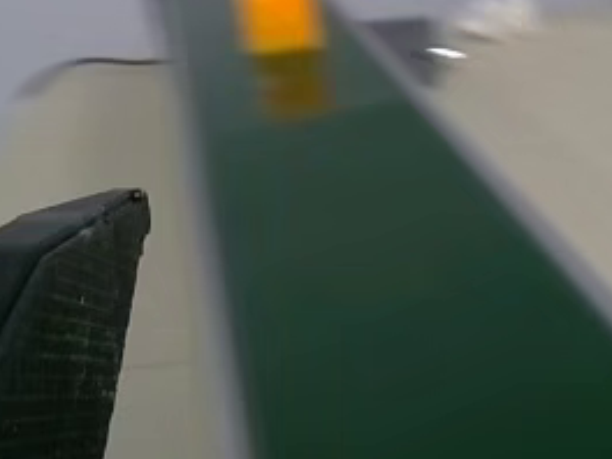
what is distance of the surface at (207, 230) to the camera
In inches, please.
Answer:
Roughly 9.9 inches
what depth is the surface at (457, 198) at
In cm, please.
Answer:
Roughly 24.7 centimeters
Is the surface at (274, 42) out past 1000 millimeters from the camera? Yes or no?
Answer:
No
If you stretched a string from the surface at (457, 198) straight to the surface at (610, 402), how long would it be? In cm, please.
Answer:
Roughly 9.0 centimeters
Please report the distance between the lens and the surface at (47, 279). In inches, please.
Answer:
Roughly 3.0 inches
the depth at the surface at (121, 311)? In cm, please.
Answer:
Roughly 9.8 centimeters
